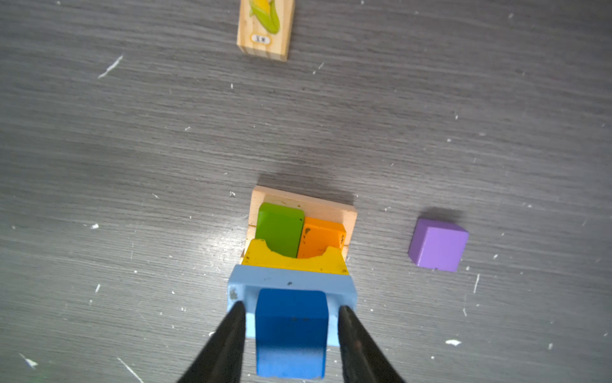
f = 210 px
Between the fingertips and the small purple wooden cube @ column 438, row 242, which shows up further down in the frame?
the fingertips
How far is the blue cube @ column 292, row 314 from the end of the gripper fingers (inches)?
approx. 0.4 inches
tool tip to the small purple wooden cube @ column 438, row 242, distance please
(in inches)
approx. 4.7 inches
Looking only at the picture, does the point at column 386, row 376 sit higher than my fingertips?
no
